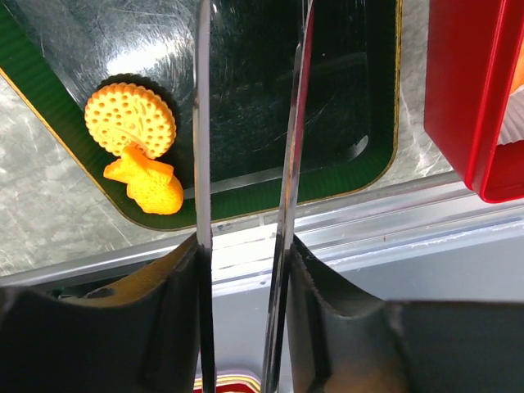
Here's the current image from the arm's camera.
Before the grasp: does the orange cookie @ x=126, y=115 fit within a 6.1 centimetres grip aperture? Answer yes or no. Yes
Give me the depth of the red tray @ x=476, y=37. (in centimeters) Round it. 13
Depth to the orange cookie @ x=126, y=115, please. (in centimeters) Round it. 17
